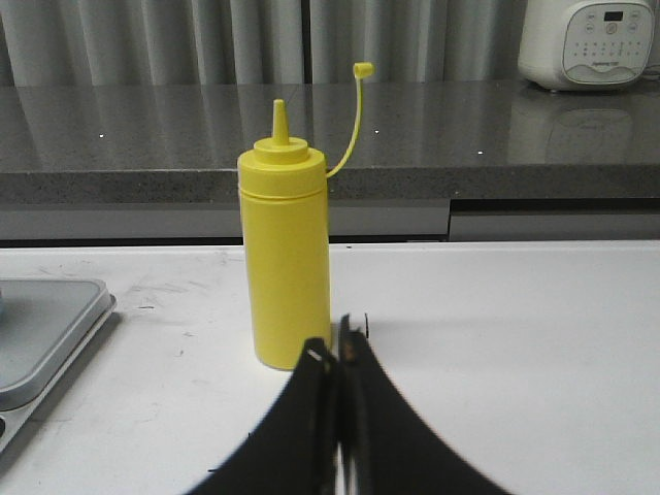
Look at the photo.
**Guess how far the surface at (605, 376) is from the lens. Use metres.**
0.38m

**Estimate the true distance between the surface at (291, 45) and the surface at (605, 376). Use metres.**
0.93m

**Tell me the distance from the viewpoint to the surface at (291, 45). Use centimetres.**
110cm

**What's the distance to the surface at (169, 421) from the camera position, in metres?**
0.35m

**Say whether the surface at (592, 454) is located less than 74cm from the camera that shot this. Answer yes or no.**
yes

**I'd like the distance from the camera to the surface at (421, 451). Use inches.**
3in

